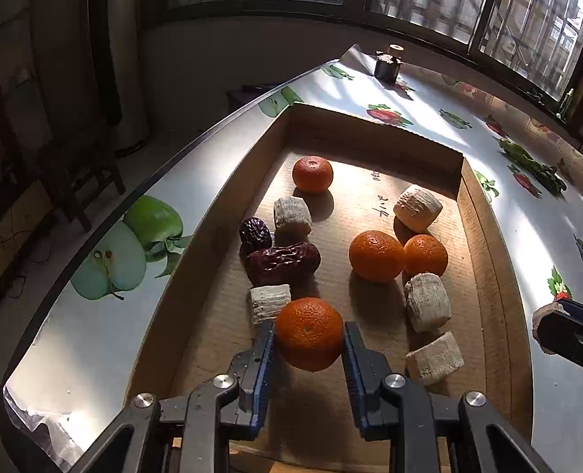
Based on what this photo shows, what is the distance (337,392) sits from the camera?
0.123m

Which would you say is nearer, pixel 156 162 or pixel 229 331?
pixel 229 331

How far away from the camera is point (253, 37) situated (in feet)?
3.713

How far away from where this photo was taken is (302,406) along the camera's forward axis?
118 mm

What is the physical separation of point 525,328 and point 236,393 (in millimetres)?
169

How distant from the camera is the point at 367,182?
0.239m

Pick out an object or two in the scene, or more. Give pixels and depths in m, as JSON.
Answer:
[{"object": "shallow cardboard tray", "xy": [473, 192], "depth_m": 0.218}, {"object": "orange mandarin", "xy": [309, 333], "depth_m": 0.101}]

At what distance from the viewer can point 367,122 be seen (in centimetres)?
25.6

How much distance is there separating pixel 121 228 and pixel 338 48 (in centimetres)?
131.1

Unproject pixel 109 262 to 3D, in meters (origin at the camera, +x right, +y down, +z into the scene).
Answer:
(-0.119, 0.014, 0.147)

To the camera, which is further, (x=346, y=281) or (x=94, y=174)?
(x=94, y=174)

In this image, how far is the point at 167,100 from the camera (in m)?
1.563

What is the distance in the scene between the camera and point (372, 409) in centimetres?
6.3

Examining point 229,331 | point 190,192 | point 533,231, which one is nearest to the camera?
point 229,331

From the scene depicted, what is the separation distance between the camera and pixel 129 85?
4.179 ft

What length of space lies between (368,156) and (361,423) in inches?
10.05

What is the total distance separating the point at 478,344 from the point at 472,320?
0.062ft

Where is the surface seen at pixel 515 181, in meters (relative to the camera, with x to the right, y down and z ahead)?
(0.350, -0.097, 0.312)
